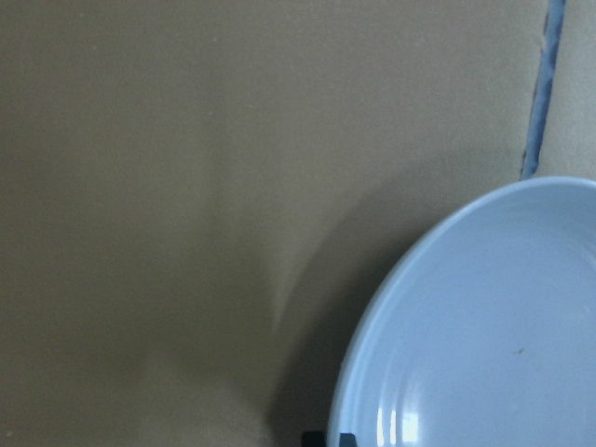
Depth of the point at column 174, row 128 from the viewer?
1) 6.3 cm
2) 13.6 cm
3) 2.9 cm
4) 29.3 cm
2

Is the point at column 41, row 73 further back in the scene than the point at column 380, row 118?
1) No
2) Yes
1

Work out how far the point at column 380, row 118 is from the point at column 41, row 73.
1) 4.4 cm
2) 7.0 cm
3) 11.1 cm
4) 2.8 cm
3

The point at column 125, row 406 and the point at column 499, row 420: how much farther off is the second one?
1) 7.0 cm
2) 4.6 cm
2

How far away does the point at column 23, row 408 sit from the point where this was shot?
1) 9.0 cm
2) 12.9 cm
2

